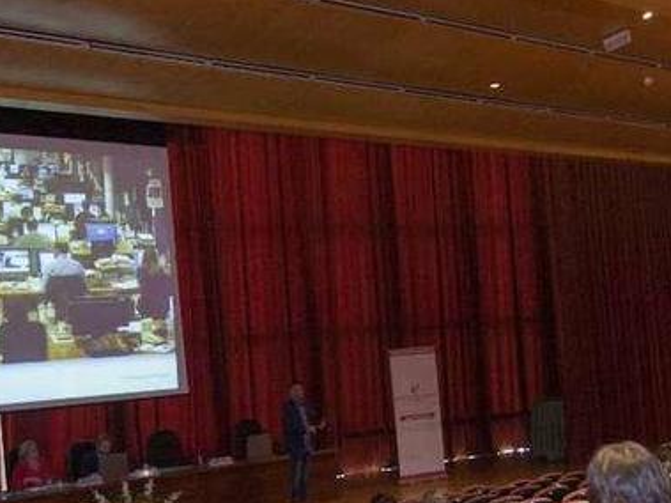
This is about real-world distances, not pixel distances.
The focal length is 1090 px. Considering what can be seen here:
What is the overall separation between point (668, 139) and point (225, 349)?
7243 millimetres

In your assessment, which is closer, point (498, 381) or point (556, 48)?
point (556, 48)

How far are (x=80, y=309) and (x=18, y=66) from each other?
260 centimetres

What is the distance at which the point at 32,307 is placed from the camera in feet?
34.7

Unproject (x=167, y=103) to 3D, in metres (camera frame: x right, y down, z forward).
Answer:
(-1.69, -1.48, 11.03)

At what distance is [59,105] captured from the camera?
10.3 metres

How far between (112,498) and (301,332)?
4.10 m

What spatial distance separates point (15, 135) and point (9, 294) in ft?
5.15

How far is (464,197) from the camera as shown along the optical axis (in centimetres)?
1532

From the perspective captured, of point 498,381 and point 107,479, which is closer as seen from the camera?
point 107,479

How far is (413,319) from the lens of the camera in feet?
47.7

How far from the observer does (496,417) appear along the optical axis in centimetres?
1534

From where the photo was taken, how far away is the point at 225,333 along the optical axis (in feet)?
41.6

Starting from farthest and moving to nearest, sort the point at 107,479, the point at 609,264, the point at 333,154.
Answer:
the point at 609,264
the point at 333,154
the point at 107,479

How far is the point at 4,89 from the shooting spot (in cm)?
991

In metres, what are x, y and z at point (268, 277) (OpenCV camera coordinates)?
(-0.82, 0.31, 13.25)

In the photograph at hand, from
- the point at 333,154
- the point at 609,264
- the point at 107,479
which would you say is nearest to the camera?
the point at 107,479

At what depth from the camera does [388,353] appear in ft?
45.9

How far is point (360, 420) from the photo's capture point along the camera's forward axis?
45.4 ft

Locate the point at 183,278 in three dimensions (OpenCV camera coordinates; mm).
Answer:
(-1731, 315, 12396)

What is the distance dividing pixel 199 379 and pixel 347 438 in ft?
7.61

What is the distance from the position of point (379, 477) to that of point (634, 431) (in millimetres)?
4617

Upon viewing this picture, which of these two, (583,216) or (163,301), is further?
(583,216)
